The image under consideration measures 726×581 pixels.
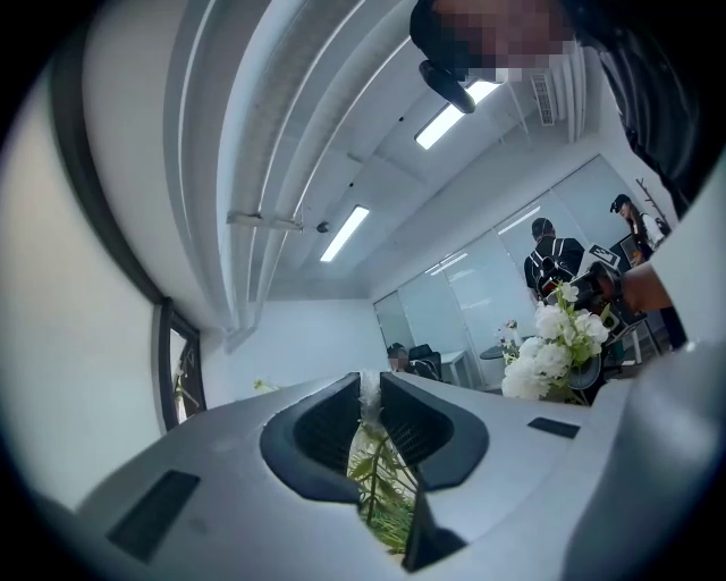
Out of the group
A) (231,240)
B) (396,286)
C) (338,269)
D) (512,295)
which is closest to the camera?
(231,240)

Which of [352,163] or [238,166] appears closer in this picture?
[238,166]

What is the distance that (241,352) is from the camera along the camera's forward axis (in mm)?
2260

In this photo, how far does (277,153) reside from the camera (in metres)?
1.34

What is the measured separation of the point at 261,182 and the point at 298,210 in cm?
175.4

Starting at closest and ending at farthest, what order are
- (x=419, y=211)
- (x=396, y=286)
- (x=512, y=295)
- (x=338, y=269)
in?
1. (x=512, y=295)
2. (x=419, y=211)
3. (x=396, y=286)
4. (x=338, y=269)

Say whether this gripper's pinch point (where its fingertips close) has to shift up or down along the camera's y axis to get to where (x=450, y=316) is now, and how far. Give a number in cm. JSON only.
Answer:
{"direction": "down", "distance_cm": 41.1}

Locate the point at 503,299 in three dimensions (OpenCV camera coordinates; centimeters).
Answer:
(205.1, 14.2, 215.8)

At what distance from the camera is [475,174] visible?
7.134 feet

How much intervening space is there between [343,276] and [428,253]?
2049mm

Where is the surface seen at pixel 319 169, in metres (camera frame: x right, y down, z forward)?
(-0.532, -1.382, 1.702)

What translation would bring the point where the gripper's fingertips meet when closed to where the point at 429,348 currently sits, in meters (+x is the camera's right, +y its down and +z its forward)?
(0.824, 0.724, 1.987)

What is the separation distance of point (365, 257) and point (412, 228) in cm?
131.2

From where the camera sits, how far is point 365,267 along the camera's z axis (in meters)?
4.29

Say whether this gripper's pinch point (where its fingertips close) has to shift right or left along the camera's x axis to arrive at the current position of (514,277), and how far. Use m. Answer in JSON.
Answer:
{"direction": "right", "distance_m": 2.152}

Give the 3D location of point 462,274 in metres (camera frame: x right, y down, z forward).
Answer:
(1.627, -0.262, 2.659)

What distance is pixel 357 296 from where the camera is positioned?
4.08m

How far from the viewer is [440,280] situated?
2.96 m

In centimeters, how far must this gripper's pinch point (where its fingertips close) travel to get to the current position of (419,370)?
188.8

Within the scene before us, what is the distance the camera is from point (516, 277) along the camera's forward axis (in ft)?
6.58

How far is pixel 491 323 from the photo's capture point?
2272 millimetres

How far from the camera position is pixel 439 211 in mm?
2763

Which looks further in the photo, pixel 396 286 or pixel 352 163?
pixel 396 286

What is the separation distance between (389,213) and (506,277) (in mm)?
2182

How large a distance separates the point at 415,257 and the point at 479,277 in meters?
1.24

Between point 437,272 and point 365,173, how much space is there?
6.772 feet

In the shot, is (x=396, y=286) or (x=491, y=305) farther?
(x=396, y=286)
